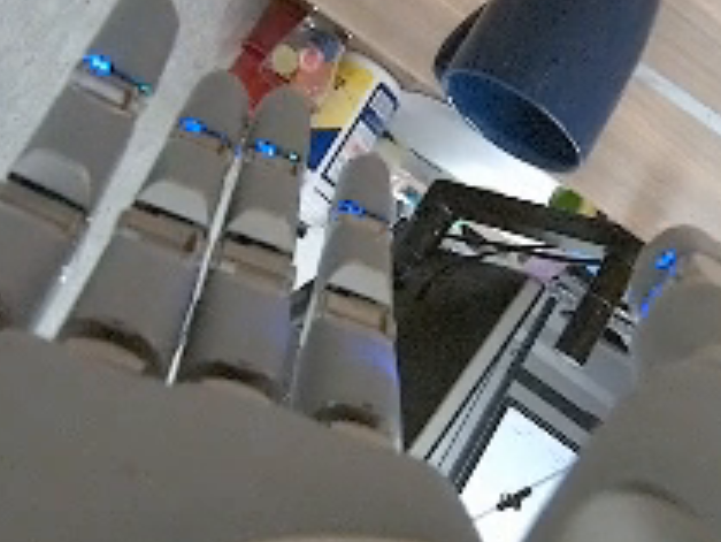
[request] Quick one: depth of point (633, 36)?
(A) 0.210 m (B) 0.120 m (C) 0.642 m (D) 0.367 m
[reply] (D)
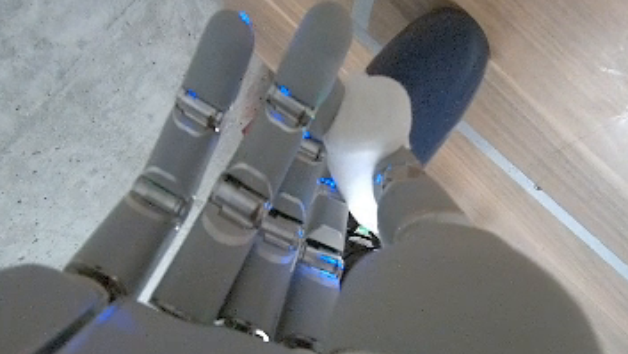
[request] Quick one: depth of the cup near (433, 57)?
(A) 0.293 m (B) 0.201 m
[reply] (A)
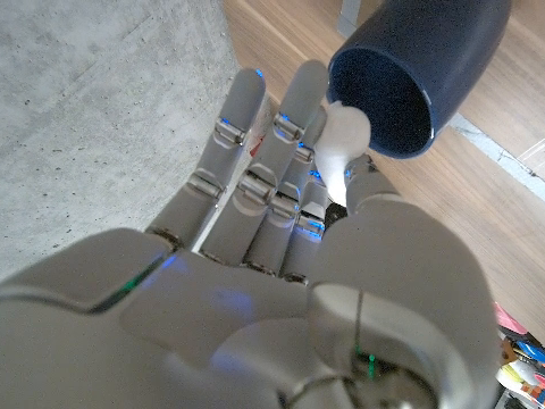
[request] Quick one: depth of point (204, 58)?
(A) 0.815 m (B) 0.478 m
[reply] (B)
